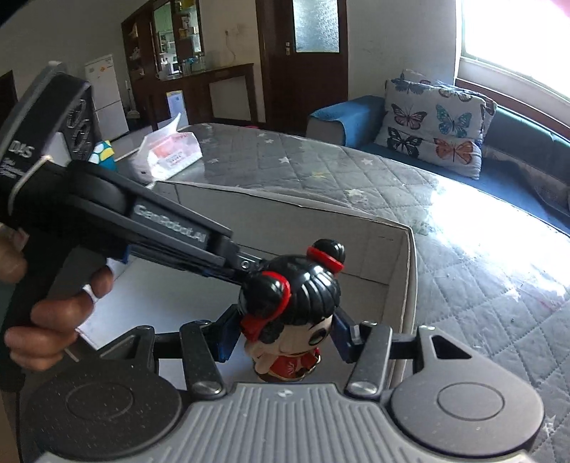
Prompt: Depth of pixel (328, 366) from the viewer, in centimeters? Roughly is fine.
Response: Its depth is about 18 cm.

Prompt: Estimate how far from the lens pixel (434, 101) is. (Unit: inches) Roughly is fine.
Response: Estimated at 44 in.

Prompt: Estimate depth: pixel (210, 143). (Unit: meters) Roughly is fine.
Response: Its depth is about 0.60 m.

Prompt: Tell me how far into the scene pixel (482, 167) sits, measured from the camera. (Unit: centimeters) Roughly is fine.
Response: Somewhere near 114 cm.

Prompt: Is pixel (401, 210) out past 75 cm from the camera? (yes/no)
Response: No

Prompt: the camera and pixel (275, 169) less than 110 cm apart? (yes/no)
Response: Yes

